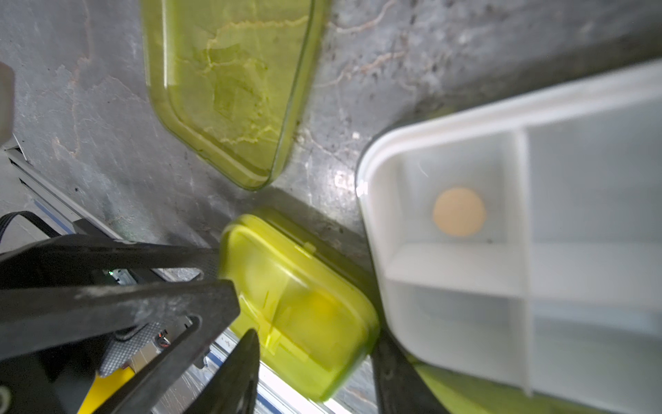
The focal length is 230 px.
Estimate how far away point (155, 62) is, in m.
0.103
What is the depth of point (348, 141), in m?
0.074
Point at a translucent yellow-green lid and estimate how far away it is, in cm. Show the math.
Pixel: (313, 319)
Edge pixels: (223, 234), (356, 365)
Size in the image = √((356 − 223)² + (365 − 234)²) = 187 px
Actual size ≈ 7.0 cm
Depth = focal length × actual size ÷ size in the image = 230 × 7.0 ÷ 187 = 8.6 cm
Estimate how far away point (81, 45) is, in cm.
13.2
